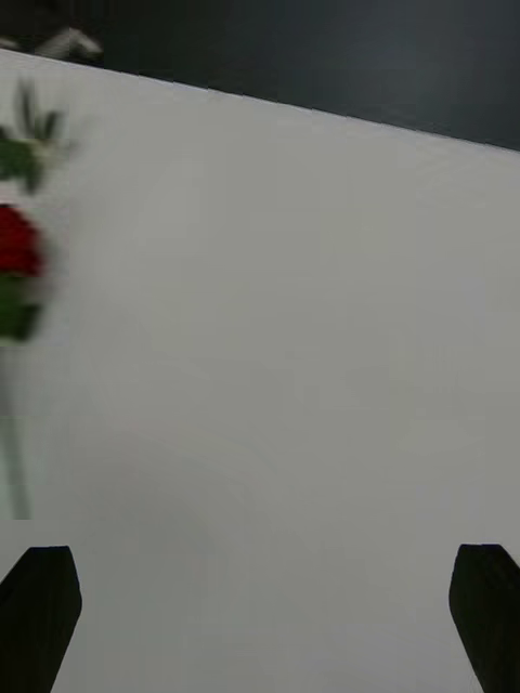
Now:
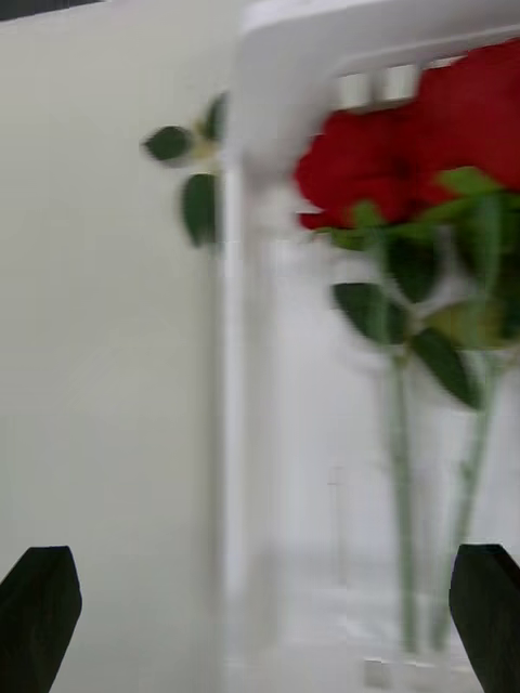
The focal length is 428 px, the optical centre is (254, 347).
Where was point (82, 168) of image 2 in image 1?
[452, 349]
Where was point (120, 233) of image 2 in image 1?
[475, 449]
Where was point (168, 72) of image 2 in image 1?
out of view
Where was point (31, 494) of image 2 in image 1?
[276, 666]
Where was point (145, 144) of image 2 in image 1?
out of view
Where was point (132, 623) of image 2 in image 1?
out of view
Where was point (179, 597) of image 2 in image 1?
out of view
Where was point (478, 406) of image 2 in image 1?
out of view
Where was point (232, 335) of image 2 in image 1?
out of view
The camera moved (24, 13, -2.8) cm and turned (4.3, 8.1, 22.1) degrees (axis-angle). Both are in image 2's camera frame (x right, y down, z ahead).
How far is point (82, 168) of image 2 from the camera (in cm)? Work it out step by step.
Match in image 1: (452, 349)
Lens distortion: small
Without the rotation = (452, 349) rotated by (-4.3, -8.1, -22.1) degrees = (377, 320)
Shift in x = 377 − 82 = 295 px
Pixels from centre = 377 − 254 = 123 px
Depth = (focal length × move right − pixels from centre × move ahead) ÷ shift = (428 × 24 − 123 × (-2.8)) ÷ 295 = (10272 − (-344.4)) ÷ 295 = 10616.4 ÷ 295 = 36.0 cm
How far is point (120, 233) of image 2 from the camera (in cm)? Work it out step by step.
Match in image 1: (475, 449)
Lens distortion: small
Without the rotation = (475, 449) rotated by (-4.3, -8.1, -22.1) degrees = (433, 399)
Shift in x = 433 − 120 = 313 px
Pixels from centre = 433 − 254 = 179 px
Depth = (focal length × move right − pixels from centre × move ahead) ÷ shift = (428 × 24 − 179 × (-2.8)) ÷ 313 = (10272 − (-501.2)) ÷ 313 = 10773.2 ÷ 313 = 34.4 cm
